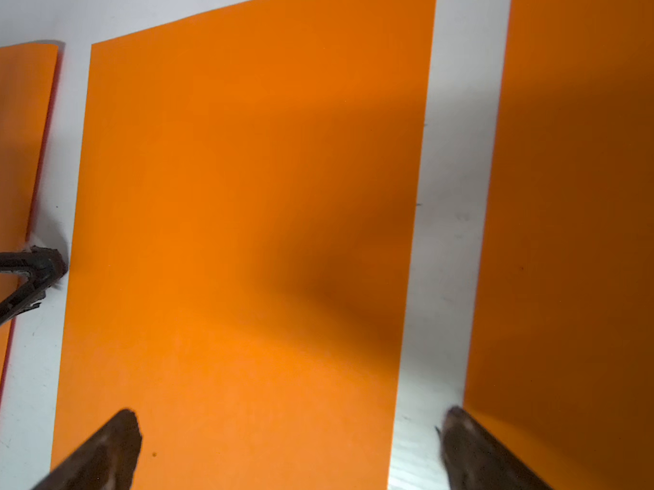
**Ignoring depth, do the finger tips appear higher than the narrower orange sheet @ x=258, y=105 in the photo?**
no

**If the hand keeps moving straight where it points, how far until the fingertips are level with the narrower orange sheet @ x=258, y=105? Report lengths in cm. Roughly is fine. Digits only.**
10

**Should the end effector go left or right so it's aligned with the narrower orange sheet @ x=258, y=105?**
left

